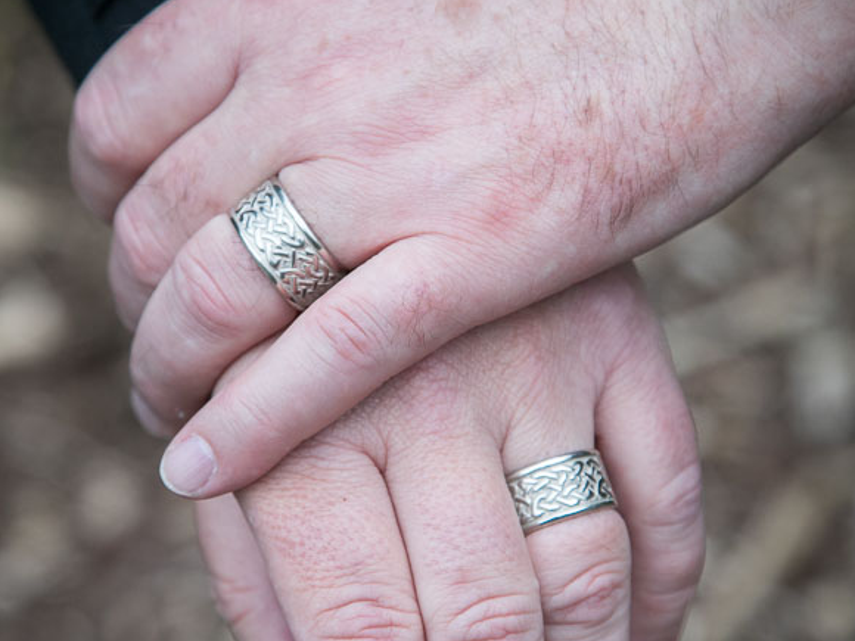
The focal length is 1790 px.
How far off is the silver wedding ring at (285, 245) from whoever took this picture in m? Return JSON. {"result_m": 0.315}
